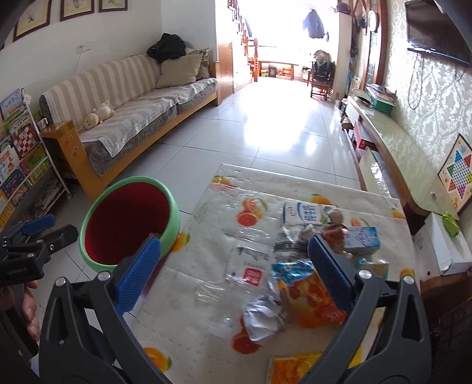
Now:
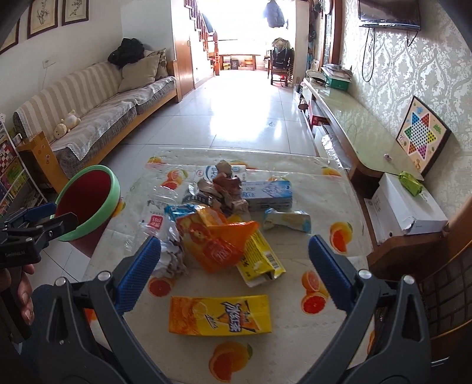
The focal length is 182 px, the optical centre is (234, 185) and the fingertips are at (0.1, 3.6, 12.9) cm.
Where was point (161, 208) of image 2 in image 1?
[260, 261]
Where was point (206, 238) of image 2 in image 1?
[322, 301]
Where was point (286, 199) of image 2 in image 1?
[375, 248]
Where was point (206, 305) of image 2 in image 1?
[310, 363]
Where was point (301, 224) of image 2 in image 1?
[383, 272]
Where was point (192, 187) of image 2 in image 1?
[287, 230]
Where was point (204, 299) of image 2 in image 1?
[309, 358]
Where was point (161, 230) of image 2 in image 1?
[260, 288]
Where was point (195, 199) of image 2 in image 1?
[295, 248]
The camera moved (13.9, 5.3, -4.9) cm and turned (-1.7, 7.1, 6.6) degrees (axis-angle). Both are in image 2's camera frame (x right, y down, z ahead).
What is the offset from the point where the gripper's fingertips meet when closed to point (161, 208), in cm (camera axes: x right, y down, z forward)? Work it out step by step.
Match in image 1: (260, 261)
Lens distortion: too large to triangulate
Depth by eye ~ 28.7 cm
Right of the camera ~ -12.3 cm
Down from the camera ~ 3.9 cm
Offset = (right, down, depth) - fingertips = (-12.3, 3.9, 28.7) - (0.1, 3.6, 12.9) = (-12.4, 0.3, 15.8) cm
Is that point where the fingertips would close? no
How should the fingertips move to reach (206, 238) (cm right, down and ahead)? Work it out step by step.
Match in image 1: (322, 301)
Lens distortion: too large to triangulate
Depth by eye ~ 23.4 cm
Right of the camera ~ -3.8 cm
Down from the camera ~ 7.1 cm
Offset = (right, down, depth) - fingertips = (-3.8, 7.1, 23.4) - (0.1, 3.6, 12.9) = (-3.9, 3.5, 10.5) cm
Is that point where the fingertips would close? no
